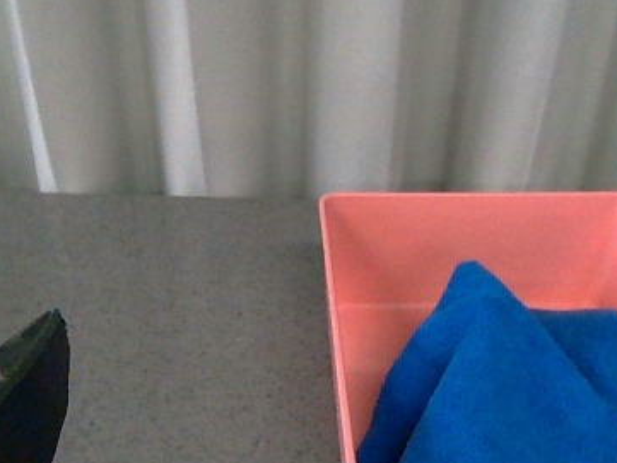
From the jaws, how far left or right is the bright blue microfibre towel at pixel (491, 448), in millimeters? 95 millimeters right, roughly.
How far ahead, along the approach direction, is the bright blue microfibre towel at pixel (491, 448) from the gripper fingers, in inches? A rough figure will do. Something like 6 inches.
